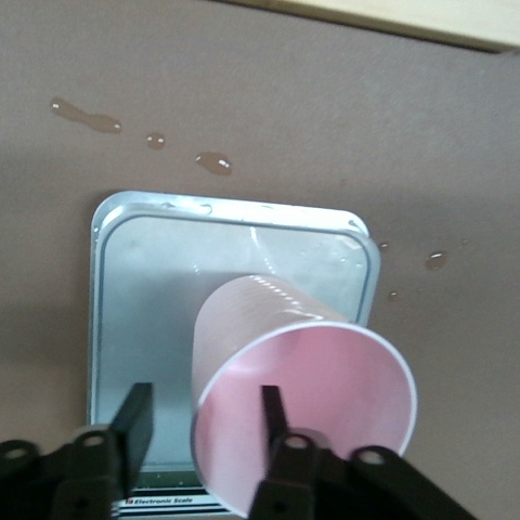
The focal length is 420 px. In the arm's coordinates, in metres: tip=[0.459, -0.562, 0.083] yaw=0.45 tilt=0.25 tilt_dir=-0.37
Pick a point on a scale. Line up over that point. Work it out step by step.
Scale: at (143, 302)
Where the gripper would land: (205, 423)
Error right in the image: about -0.023 m
Error up in the image: about 0.033 m
Image right, in the arm's axes = (cos(yaw), sin(yaw)) = (cos(0.45), sin(0.45)) = (0.900, 0.435)
Image up, in the arm's axes = (-sin(yaw), cos(yaw)) = (-0.435, 0.900)
Move = error right * image right + error up * image up = -0.023 * (0.900, 0.435) + 0.033 * (-0.435, 0.900) = (-0.035, 0.020) m
New position = tip + move = (0.459, -0.562) + (-0.035, 0.020) = (0.424, -0.542) m
Length of the move = sqrt((-0.035)^2 + 0.020^2) = 0.040 m
Already lined up (within 0.02 m)? 0.040 >= 0.02, so no
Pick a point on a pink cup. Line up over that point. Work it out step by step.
Pink cup: at (304, 407)
Where the gripper would land: (205, 423)
Error right in the image: about 0.051 m
Error up in the image: about -0.017 m (as if seen from straight overhead; perspective puts the point's pixel above the landing spot)
Image right, in the arm's axes = (cos(yaw), sin(yaw)) = (cos(0.45), sin(0.45)) = (0.900, 0.435)
Image up, in the arm's axes = (-sin(yaw), cos(yaw)) = (-0.435, 0.900)
Move = error right * image right + error up * image up = 0.051 * (0.900, 0.435) + (-0.017) * (-0.435, 0.900) = (0.053, 0.007) m
New position = tip + move = (0.459, -0.562) + (0.053, 0.007) = (0.512, -0.555) m
Length of the move = sqrt(0.053^2 + 0.007^2) = 0.053 m
Already lined up (within 0.02 m)? 0.053 >= 0.02, so no
